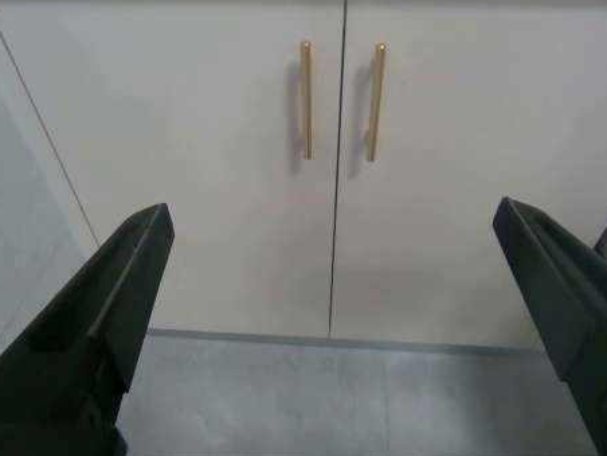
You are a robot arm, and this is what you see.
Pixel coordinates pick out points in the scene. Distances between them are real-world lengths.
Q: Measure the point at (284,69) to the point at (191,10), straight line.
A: about 11.4 centimeters
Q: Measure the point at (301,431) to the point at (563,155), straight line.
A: about 66.7 centimeters
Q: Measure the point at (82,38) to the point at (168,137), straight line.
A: about 14.4 centimeters
